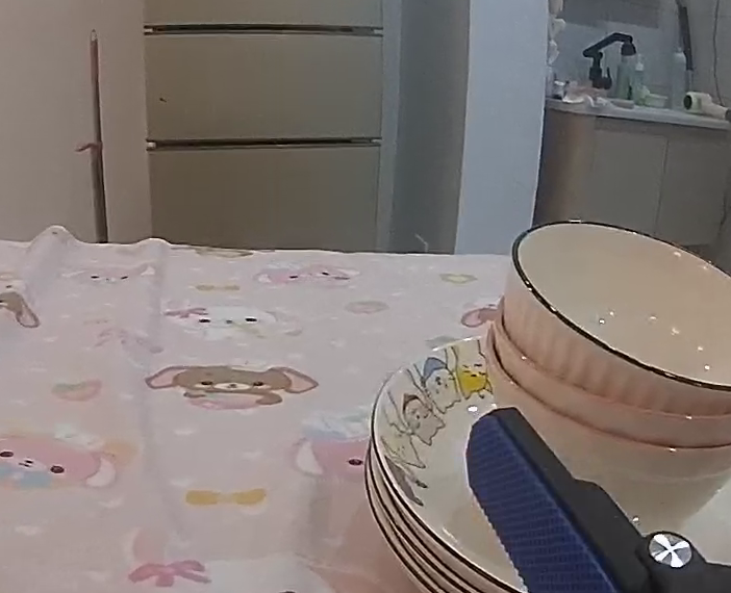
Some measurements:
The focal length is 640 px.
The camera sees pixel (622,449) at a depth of 181 millimeters.
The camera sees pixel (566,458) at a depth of 193 millimeters.
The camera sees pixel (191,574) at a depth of 223 millimeters.
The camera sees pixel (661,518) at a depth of 193 millimeters.
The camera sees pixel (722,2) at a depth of 1933 millimeters.
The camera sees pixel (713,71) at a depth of 2042 millimeters.
